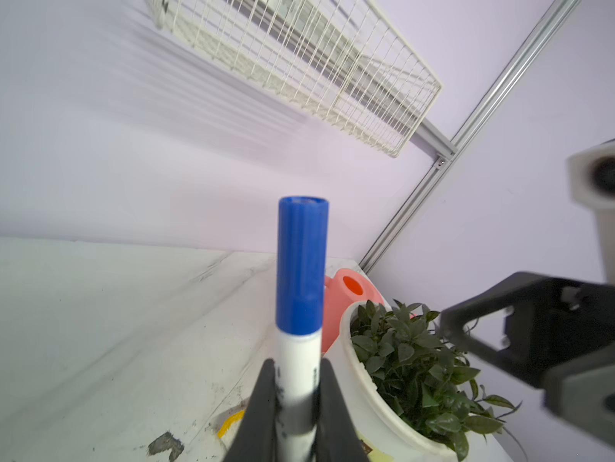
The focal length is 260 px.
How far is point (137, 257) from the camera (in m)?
0.396
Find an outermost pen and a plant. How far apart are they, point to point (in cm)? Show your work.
Outermost pen: at (303, 212), depth ≈ 6.1 cm
Plant: at (416, 368), depth ≈ 26.6 cm
Offset in the image plane ≈ 18.3 cm
Depth offset = 26.6 - 6.1 = 20.5 cm
Total distance = √(offset in the image plane² + depth offset²) = √(18.3² + 20.5²) = 27.5 cm
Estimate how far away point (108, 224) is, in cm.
37.5
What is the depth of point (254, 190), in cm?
46.6
